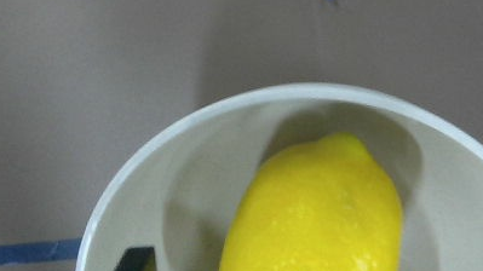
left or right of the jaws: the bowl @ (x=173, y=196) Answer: left
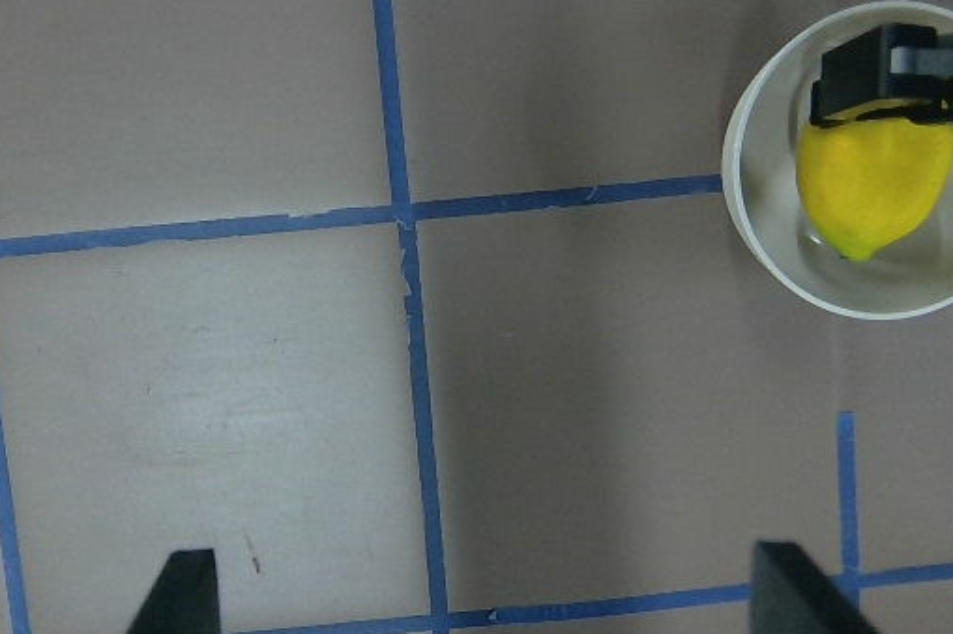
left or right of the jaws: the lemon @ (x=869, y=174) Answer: right
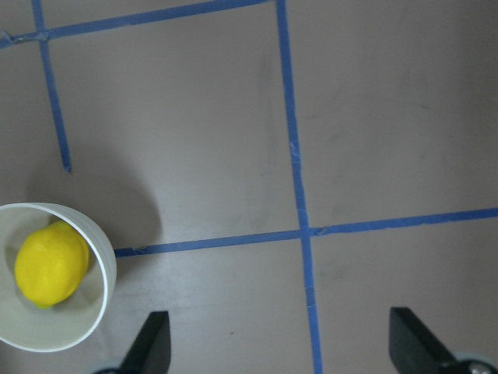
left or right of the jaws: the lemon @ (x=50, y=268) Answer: left
